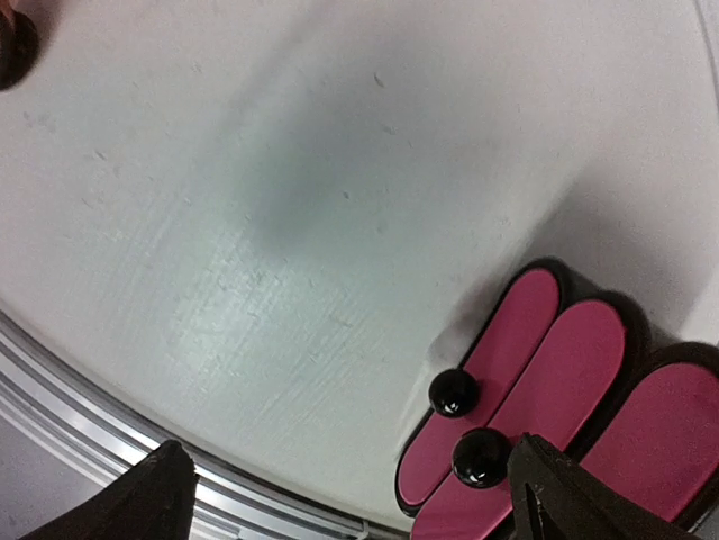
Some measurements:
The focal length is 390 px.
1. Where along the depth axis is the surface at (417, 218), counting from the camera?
22.0cm.
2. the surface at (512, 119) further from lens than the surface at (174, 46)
Yes.
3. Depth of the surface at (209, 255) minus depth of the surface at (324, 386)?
-3.3cm.
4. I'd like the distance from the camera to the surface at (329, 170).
20.7cm.
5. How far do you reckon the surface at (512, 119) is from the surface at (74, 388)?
34.5cm.
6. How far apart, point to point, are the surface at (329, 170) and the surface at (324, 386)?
13.7cm.
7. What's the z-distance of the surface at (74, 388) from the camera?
22.1cm.
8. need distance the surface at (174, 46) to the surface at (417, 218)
17.3cm.
